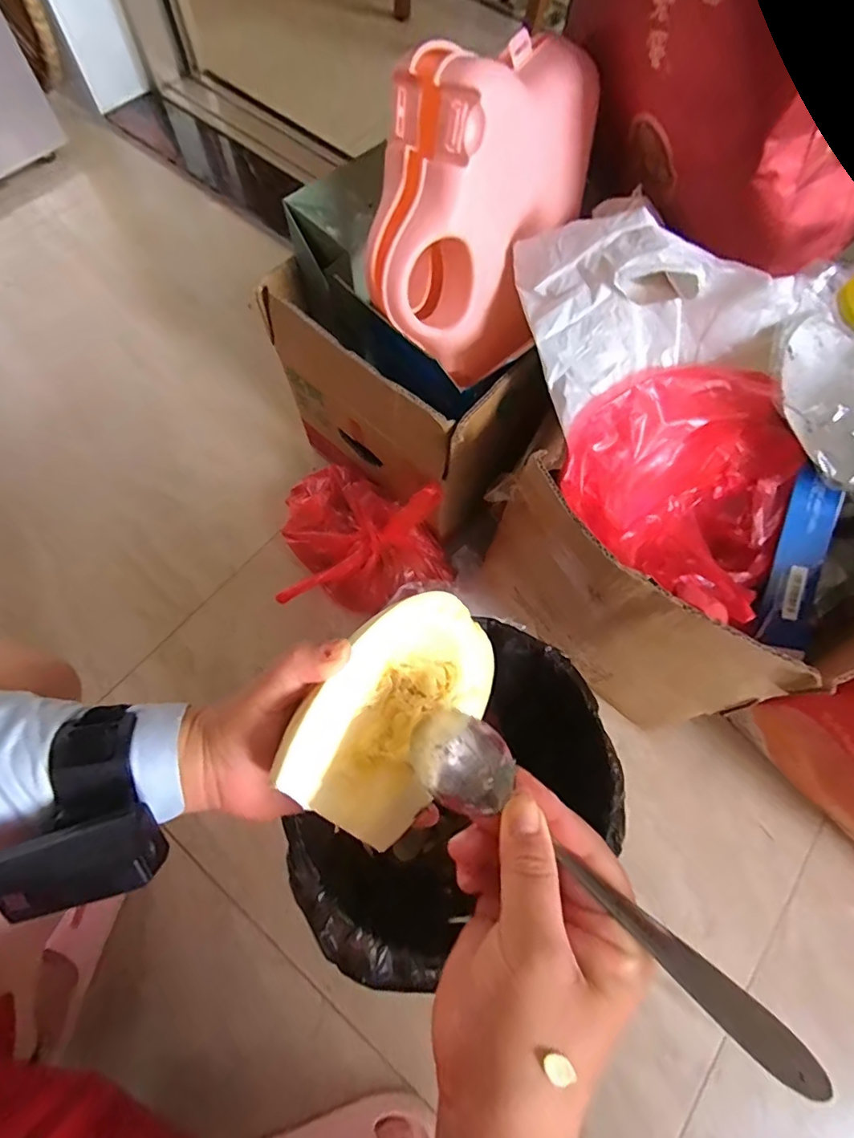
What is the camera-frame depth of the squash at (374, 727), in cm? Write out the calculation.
Edge pixels: (458, 598), (322, 818)
Real span across the view ≈ 15.0 cm
Apparent span = √((458 − 322)² + (818 − 598)²) = 259 px
Focal length ≈ 510 px
Distance from the camera = focal length × real span / apparent span = 510 × 15.0 / 259 = 29.5 cm
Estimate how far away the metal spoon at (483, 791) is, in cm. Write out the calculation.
Edge pixels: (424, 717), (806, 1099)
Real span across the view ≈ 24.3 cm
Apparent span = √((806 − 424)² + (1099 − 717)²) = 540 px
Distance from the camera = focal length × real span / apparent span = 510 × 24.3 / 540 = 22.9 cm
